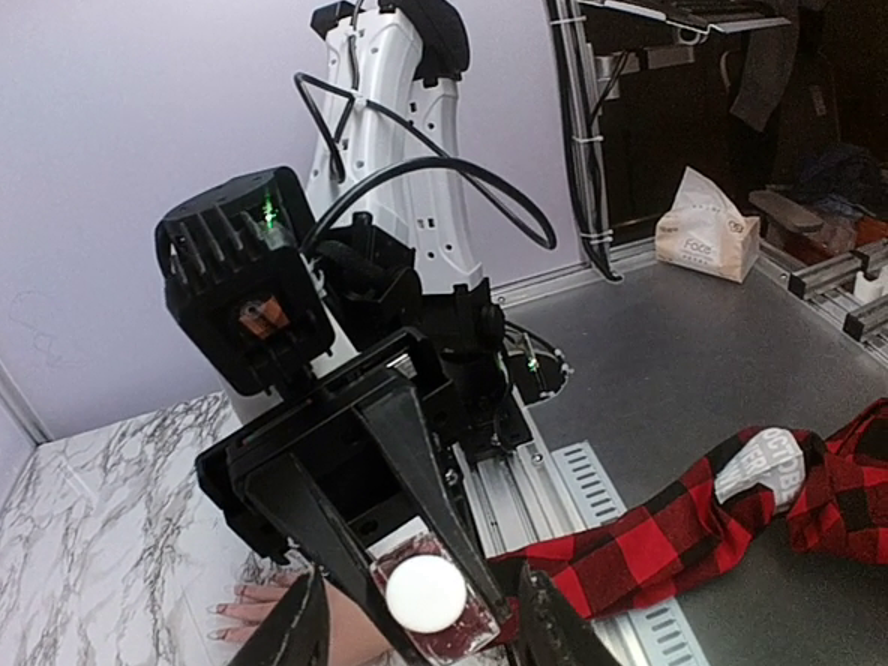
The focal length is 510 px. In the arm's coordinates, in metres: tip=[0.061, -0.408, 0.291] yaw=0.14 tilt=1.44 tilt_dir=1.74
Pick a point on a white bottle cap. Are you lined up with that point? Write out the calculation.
White bottle cap: pixel (426, 594)
Going straight down, the gripper lands at: (448, 646)
Error right in the image: about -0.003 m
Error up in the image: about 0.009 m
Image right, in the arm's axes = (cos(yaw), sin(yaw)) = (cos(0.14), sin(0.14)) = (0.990, 0.140)
Image up, in the arm's axes = (-sin(yaw), cos(yaw)) = (-0.140, 0.990)
Move = error right * image right + error up * image up = -0.003 * (0.990, 0.140) + 0.009 * (-0.140, 0.990) = (-0.004, 0.008) m
Target = tip + move = (0.061, -0.408) + (-0.004, 0.008) = (0.057, -0.400) m
Distance to move = sqrt((-0.004)^2 + 0.008^2) = 0.009 m
Lined up (within 0.02 m)? 0.009 < 0.02, so yes
